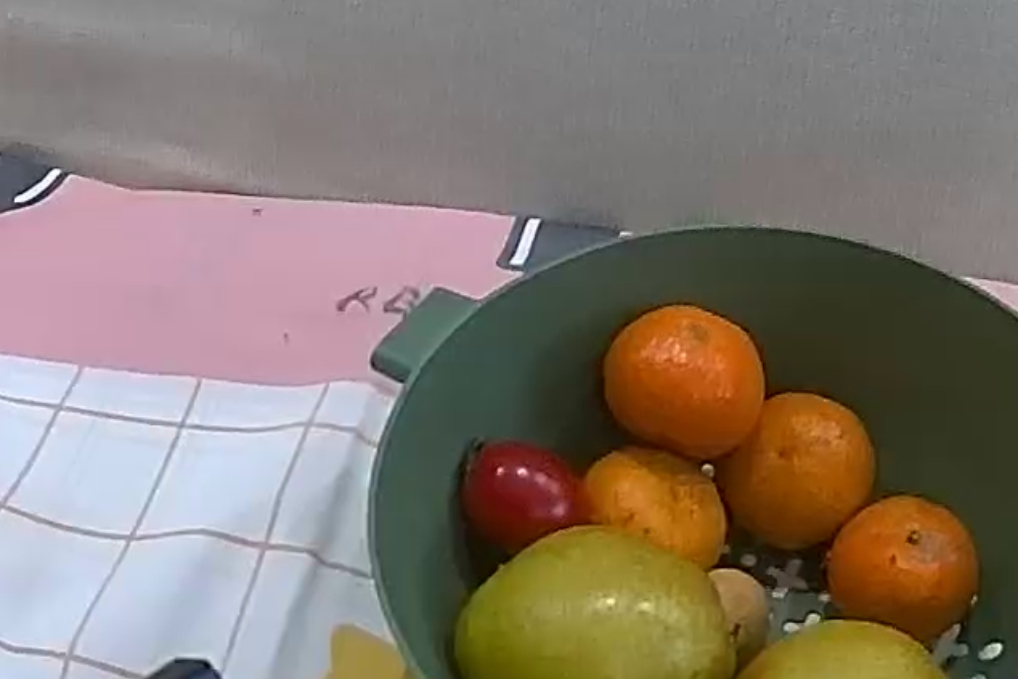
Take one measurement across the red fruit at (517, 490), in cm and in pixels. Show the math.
Actual size ≈ 3.2 cm
Edges: (465, 513), (571, 467)
Size in pixels = √((571 - 465)² + (513 - 467)²) = 116 px
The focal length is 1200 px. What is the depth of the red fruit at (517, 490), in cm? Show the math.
Distance = focal length · actual size / size in pixels = 1200 · 3.2 / 116 = 33.1 cm
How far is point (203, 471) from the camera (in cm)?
36.8
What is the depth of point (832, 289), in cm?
35.0
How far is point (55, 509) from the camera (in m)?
0.353
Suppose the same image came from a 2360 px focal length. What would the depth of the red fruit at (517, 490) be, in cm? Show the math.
Distance = focal length · actual size / size in pixels = 2360 · 3.2 / 116 = 65.1 cm
